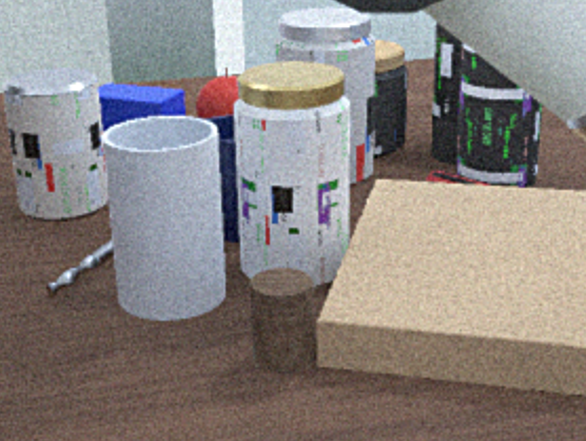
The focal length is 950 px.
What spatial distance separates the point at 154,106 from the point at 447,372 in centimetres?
43.0

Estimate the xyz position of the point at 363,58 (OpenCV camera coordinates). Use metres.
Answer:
(0.057, -0.132, 0.773)

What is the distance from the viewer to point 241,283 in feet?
2.134

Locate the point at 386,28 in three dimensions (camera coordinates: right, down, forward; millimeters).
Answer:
(177, -363, 1802)

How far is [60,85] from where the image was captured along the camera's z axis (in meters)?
0.722

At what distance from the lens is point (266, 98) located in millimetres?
587

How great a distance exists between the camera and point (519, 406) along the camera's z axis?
512 mm

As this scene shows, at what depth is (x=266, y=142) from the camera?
595 millimetres

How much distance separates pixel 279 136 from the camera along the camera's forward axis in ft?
1.937

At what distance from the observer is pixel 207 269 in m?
0.604

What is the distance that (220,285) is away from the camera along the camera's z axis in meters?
0.621
